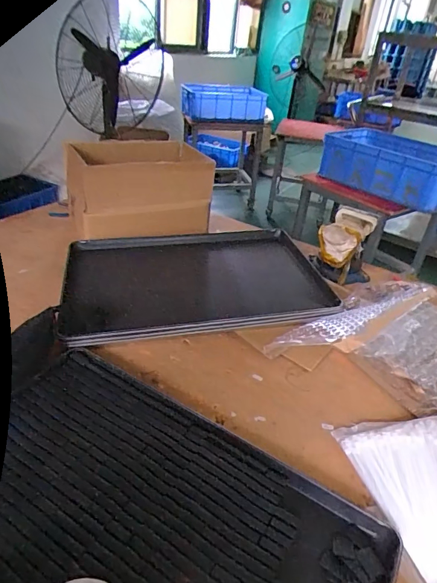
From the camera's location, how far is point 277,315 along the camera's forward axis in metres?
0.829

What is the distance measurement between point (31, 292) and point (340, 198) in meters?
1.425

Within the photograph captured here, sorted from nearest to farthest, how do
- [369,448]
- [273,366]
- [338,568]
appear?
[338,568]
[369,448]
[273,366]

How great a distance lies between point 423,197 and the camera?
5.229ft

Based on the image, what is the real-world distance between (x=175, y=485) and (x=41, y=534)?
168 mm

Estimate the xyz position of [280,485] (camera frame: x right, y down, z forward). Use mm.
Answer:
(86, 271, 557)

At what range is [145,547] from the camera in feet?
1.567

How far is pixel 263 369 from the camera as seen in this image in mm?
770

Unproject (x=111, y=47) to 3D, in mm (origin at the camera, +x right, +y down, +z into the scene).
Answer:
(-569, -1304, 2129)

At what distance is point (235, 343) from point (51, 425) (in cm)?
37.6

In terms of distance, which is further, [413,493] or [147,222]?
[147,222]

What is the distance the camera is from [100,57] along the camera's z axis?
2088 millimetres

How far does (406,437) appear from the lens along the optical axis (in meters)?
0.630

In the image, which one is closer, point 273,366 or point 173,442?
point 173,442

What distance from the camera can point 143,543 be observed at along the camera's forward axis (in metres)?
0.480

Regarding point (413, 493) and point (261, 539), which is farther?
point (413, 493)

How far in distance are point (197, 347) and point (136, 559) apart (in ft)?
1.315

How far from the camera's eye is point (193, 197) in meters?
1.122

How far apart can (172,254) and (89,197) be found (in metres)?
0.266

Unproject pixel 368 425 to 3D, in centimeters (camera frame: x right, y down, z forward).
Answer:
(25.2, 22.6, 66.9)

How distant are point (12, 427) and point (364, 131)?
79.21 inches

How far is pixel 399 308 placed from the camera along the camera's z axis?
69.3cm

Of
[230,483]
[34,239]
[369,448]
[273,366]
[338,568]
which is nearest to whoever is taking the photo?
[338,568]
